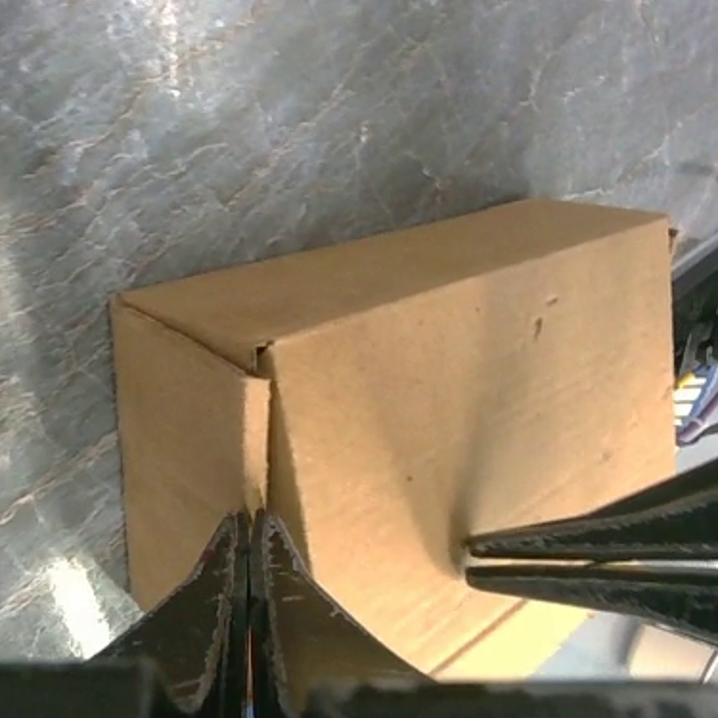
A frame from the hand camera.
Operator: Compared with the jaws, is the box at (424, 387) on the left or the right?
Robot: Horizontally, the box at (424, 387) is offset from the gripper to the right.
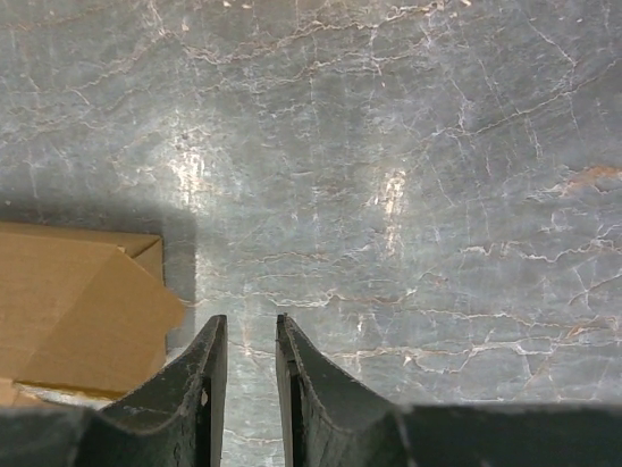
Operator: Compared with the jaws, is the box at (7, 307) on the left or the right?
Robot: Horizontally, the box at (7, 307) is offset from the gripper to the left.
